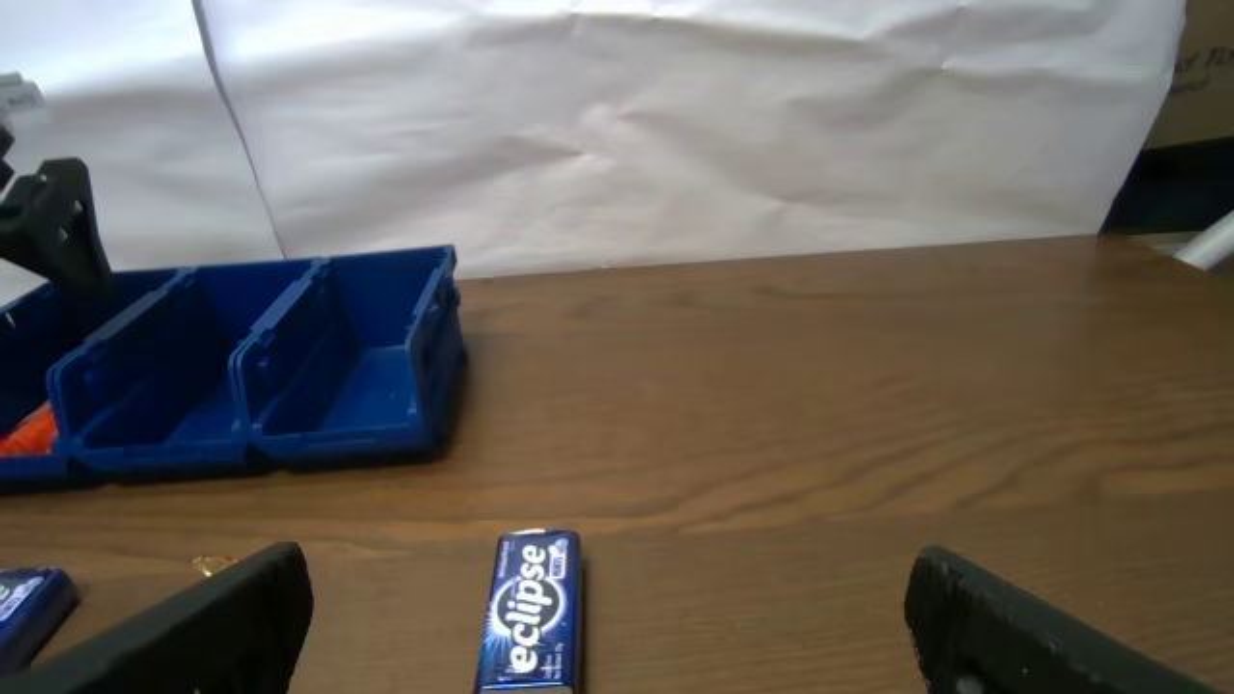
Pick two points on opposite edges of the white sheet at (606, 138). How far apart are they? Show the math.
True size ≈ 80.1 cm
Edge pixels: (249, 138), (1144, 138)
Size in pixels = 1144 − 249 = 895 px
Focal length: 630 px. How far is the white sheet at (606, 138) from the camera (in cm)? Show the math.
Depth = focal length × true size / size in pixels = 630 × 80.1 / 895 = 56.4 cm
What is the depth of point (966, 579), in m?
0.08
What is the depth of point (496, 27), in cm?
49.2
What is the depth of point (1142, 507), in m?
0.32
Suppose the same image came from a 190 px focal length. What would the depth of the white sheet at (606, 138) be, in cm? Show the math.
Depth = focal length × true size / size in pixels = 190 × 80.1 / 895 = 17.0 cm
